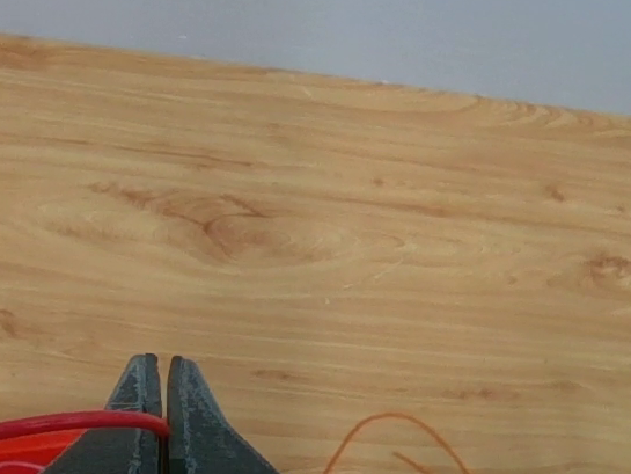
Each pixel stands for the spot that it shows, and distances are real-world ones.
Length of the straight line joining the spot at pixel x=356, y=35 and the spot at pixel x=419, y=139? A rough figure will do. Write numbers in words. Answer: ninety-nine millimetres
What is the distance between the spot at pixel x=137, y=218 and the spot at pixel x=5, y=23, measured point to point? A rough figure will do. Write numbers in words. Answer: one hundred ninety millimetres
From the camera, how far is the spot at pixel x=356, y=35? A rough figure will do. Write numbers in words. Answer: six hundred three millimetres
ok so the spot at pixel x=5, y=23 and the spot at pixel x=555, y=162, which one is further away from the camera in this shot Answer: the spot at pixel x=555, y=162
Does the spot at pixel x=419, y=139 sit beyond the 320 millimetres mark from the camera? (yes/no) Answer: yes
